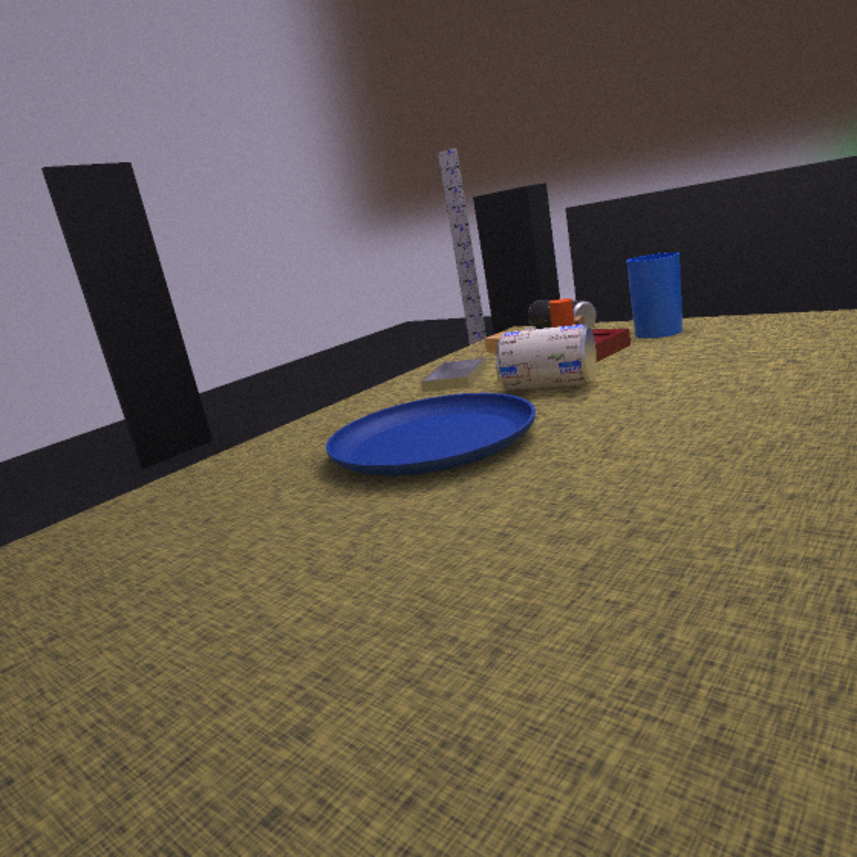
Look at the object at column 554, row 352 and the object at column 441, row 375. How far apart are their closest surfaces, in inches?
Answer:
2.5
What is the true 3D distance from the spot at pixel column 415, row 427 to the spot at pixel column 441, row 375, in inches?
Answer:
9.9
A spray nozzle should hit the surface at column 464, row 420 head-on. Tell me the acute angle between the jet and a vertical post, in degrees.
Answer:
1
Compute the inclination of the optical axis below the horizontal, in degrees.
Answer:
17
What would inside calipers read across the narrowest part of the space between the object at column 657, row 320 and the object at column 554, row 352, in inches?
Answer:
7.8
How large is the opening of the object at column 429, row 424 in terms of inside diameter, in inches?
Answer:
8.5
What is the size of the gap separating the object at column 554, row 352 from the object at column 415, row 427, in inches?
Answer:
2.1
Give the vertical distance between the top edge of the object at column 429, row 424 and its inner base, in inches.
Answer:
0.7
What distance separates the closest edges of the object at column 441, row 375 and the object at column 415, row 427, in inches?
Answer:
4.4
